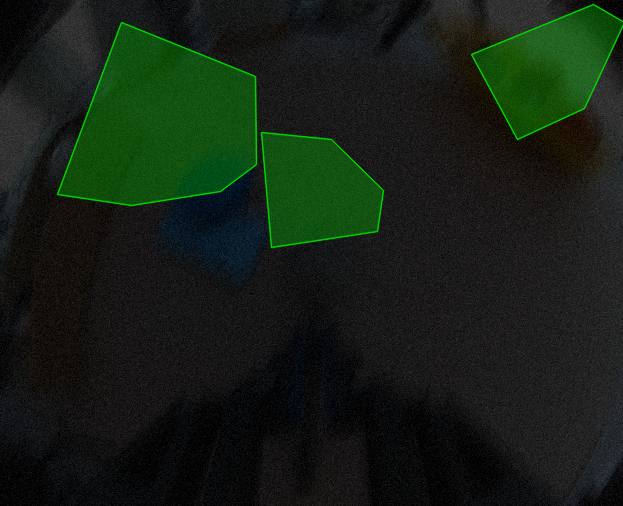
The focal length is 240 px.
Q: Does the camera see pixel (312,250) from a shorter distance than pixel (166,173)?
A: Yep.
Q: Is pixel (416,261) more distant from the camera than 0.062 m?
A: Yep.
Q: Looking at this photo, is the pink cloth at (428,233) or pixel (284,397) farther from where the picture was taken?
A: The pink cloth at (428,233).
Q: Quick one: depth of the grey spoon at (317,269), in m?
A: About 0.128 m.
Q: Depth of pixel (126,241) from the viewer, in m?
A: About 0.146 m.
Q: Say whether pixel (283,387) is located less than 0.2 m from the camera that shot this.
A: Yep.
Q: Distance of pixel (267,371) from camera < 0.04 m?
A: Nope.
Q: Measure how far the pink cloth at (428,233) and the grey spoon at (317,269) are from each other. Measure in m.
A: About 0.070 m.
